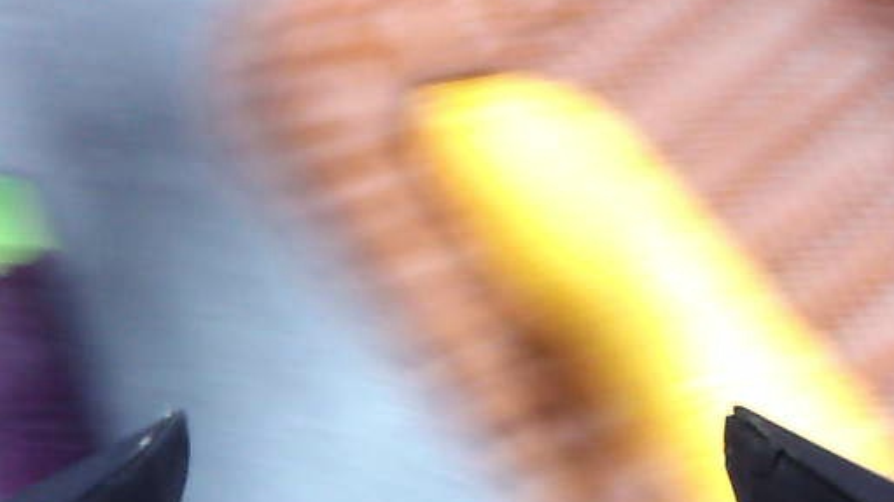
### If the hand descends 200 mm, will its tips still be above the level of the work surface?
no

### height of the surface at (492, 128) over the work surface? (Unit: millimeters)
49 mm

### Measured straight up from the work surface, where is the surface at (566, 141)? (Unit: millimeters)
54 mm

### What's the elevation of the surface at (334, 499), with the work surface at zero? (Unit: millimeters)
0 mm

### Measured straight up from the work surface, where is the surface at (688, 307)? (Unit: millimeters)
55 mm

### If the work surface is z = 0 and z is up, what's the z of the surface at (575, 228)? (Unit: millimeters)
50 mm

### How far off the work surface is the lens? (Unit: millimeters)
274 mm

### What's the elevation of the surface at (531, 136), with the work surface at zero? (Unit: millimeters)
52 mm

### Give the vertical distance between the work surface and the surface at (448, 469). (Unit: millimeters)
0 mm

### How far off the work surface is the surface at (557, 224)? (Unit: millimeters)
49 mm

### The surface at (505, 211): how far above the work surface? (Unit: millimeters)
43 mm

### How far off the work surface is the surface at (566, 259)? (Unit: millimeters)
47 mm

